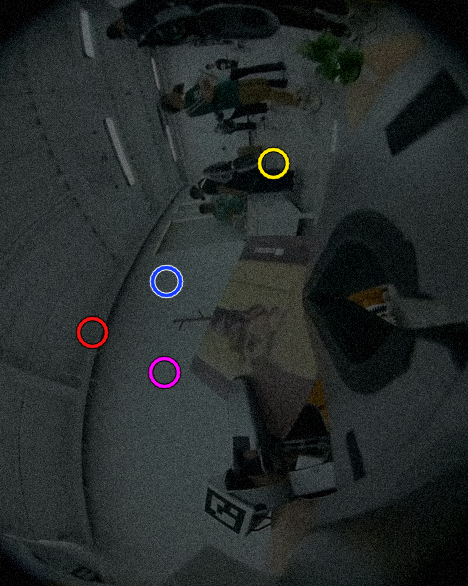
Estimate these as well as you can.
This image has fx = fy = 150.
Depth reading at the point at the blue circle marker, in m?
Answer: Looks like 1.97 m.
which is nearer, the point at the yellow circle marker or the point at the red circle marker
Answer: The point at the red circle marker is nearer.
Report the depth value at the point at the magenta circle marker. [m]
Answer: It's about 1.25 m away.
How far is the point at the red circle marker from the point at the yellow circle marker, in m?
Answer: I'd say 4.54 m.
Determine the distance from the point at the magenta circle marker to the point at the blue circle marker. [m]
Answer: roughly 1.22 m
